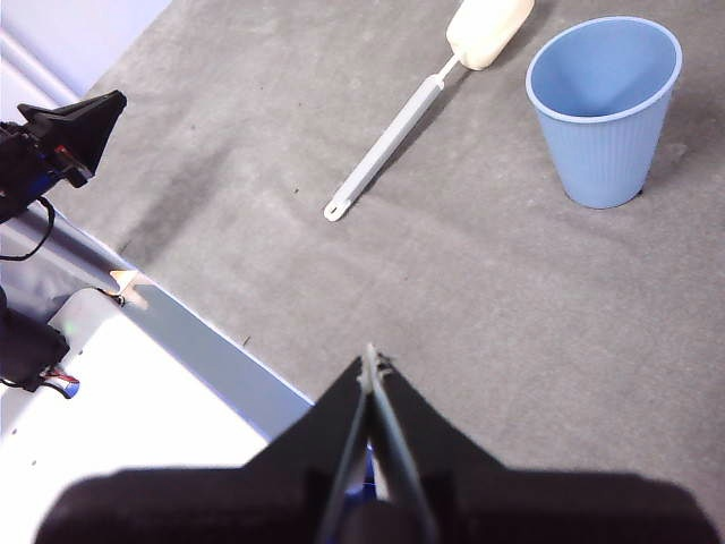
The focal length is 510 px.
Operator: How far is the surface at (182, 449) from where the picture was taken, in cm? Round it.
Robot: 42 centimeters
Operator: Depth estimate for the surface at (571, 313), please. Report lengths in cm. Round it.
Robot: 35 centimeters
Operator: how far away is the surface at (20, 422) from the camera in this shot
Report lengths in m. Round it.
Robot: 0.50 meters
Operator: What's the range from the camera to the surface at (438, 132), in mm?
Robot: 467 millimeters
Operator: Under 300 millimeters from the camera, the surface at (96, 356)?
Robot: No
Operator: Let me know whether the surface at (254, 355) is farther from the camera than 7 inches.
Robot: Yes
